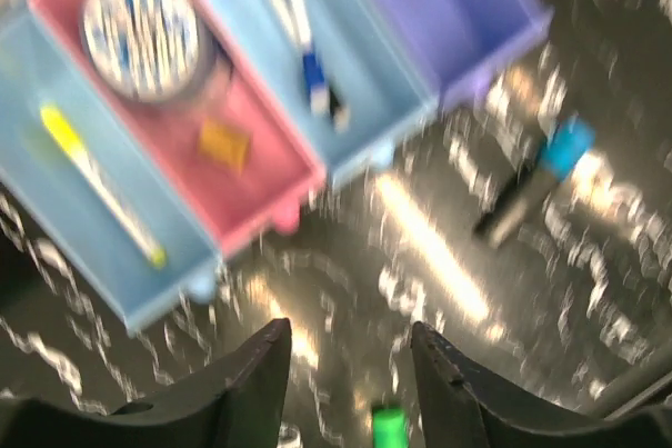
Seen from the wrist camera, should the robot steer its gripper left or right to retreat from the stubby cylinder at (144, 45)?
right
Which way should a virtual pan shift the view, right or left, so that the yellow pen at (100, 183) drifts toward the edge?
right
Of the gripper's right or left sides in the wrist camera view, which one lacks the stubby cylinder at (144, 45)?
right
After mirroring the image horizontally, which of the two has the larger x coordinate, the yellow pen at (100, 183) or the blue-white pen at (317, 78)?
the yellow pen
